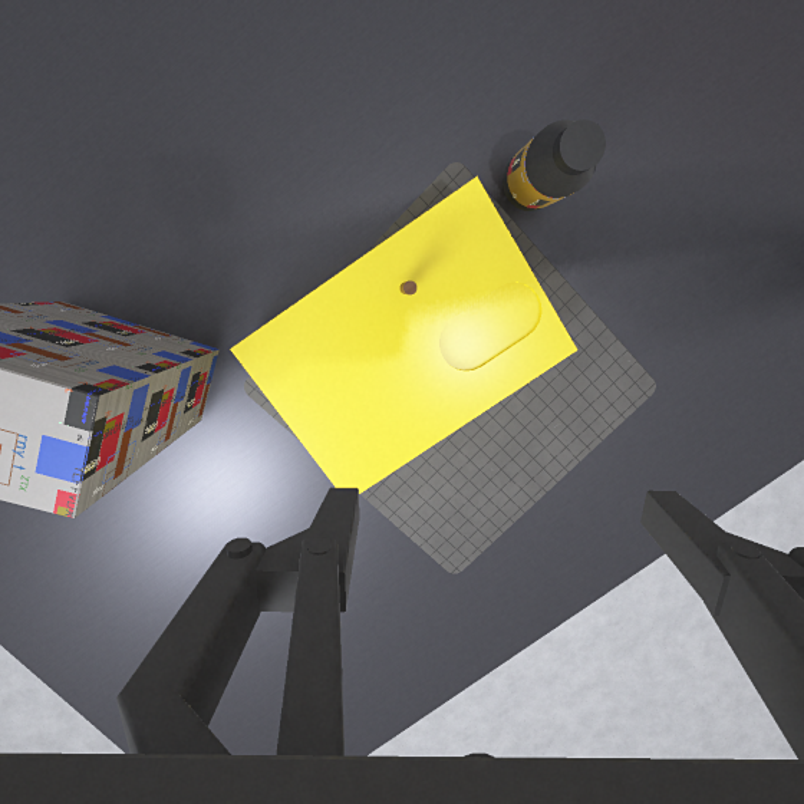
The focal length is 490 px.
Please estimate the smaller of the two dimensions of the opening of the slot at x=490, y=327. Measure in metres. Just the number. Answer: 0.042
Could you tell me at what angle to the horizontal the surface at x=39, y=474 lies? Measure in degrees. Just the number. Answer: 0
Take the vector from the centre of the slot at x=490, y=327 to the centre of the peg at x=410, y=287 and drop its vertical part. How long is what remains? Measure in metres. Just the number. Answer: 0.069
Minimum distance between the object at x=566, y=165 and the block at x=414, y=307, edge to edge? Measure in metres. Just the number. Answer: 0.035
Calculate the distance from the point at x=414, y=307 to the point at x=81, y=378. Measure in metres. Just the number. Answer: 0.209
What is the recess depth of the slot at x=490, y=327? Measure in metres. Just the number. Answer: 0.005
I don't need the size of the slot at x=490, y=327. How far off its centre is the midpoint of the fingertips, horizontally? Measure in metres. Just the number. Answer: 0.063
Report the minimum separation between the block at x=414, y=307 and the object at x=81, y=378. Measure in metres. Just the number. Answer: 0.031
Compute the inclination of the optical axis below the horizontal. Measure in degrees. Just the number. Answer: 77
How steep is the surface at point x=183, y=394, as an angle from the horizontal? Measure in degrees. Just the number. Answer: 90
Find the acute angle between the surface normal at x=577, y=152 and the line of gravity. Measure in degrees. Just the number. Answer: 0
